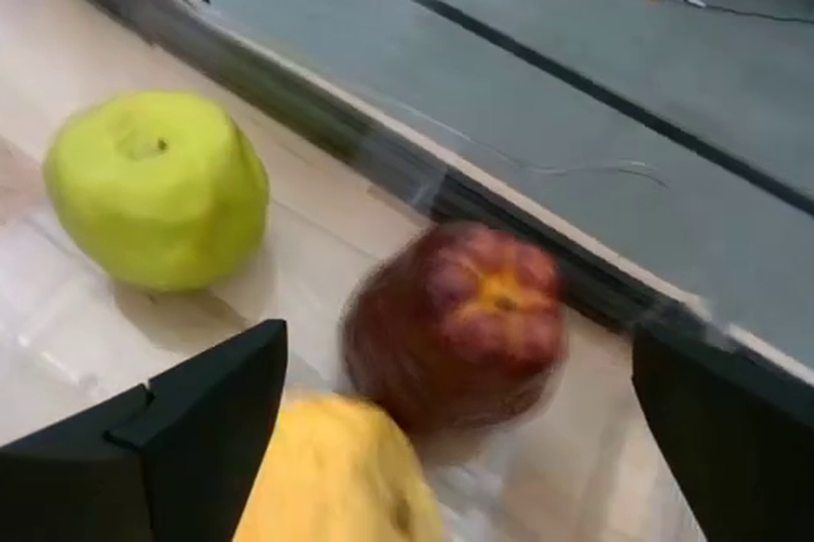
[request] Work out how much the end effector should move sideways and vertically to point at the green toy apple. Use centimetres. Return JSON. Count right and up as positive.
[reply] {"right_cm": -9.3, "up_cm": 1.4}
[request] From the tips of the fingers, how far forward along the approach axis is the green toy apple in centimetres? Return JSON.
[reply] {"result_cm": 7.3}
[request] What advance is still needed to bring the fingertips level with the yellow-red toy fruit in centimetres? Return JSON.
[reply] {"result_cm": 3.4}
